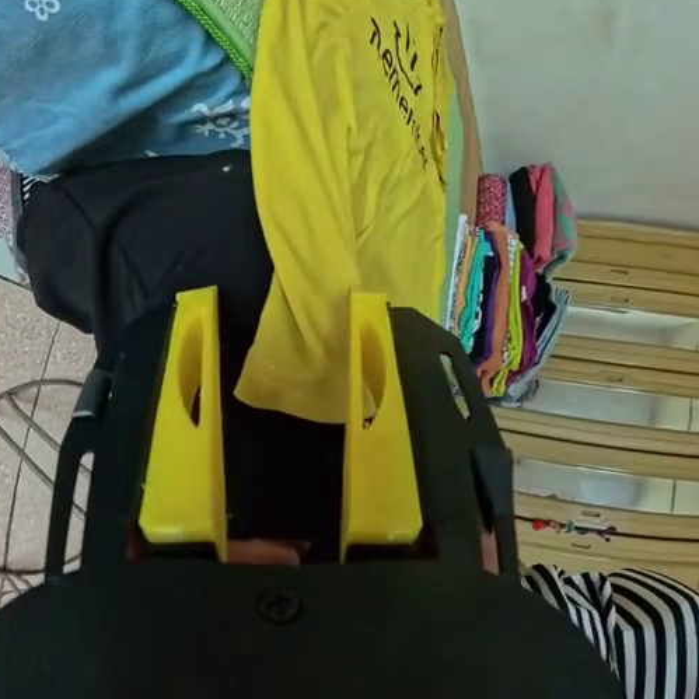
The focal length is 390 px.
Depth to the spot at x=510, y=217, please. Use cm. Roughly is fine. Maybe 151 cm.
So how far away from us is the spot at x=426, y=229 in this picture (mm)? The depth is 638 mm.
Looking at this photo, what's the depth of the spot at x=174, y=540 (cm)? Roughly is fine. 6 cm from the camera.
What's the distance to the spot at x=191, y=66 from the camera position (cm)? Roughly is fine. Roughly 17 cm from the viewpoint.
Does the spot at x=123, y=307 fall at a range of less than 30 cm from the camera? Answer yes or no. Yes.
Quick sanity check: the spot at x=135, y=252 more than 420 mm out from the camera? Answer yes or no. No.
